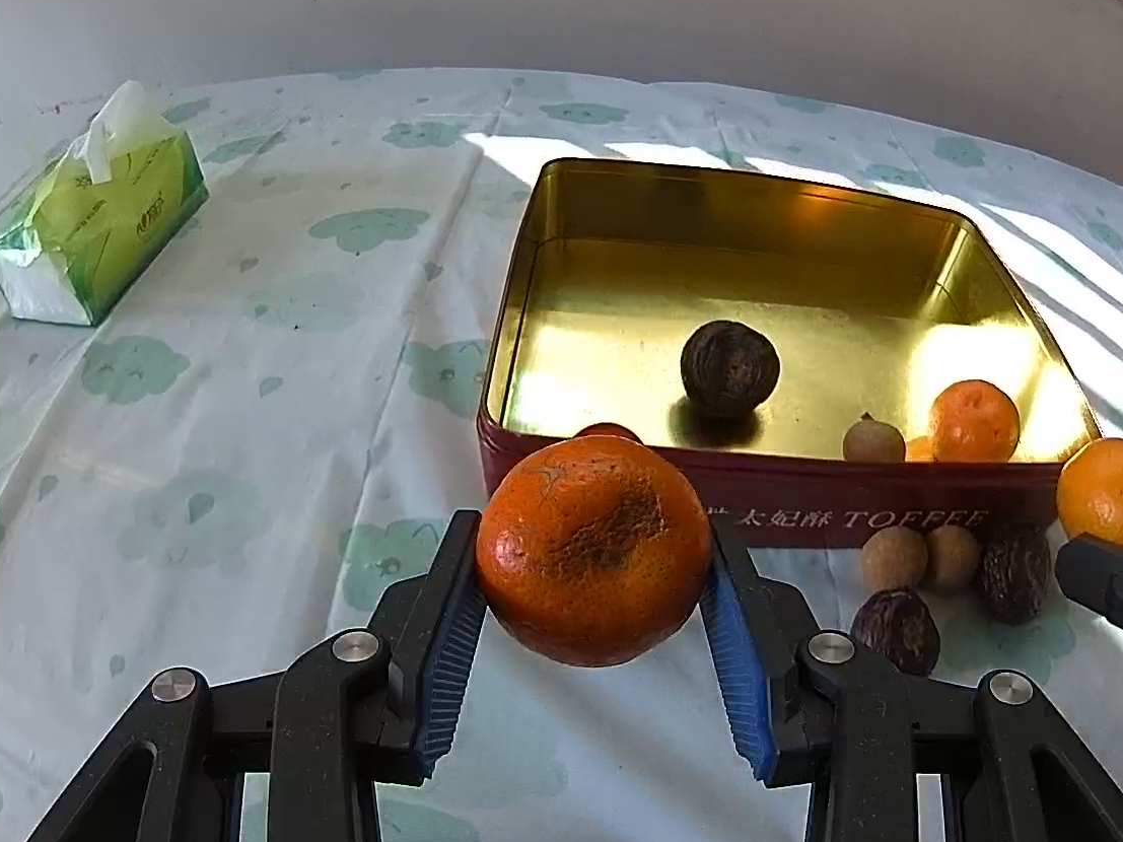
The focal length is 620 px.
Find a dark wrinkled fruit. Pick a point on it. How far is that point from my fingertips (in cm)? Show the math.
Where the fingertips would meet: at (589, 526), depth ≈ 13.1 cm
Dark wrinkled fruit: at (730, 367), depth ≈ 23.3 cm
Ahead = object depth − fingertip depth = 23.3 − 13.1 = 10.2 cm
Right of the fingertips ≈ 5.4 cm
Down from the fingertips ≈ -3.4 cm
Total distance = √(ahead² + right² + down²) = √(10.2² + 5.4² + (-3.4)²) = 12.0 cm
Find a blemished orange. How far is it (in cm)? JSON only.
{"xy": [973, 422], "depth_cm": 21.1}
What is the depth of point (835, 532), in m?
0.20
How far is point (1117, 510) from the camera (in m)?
0.12
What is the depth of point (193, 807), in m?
0.05
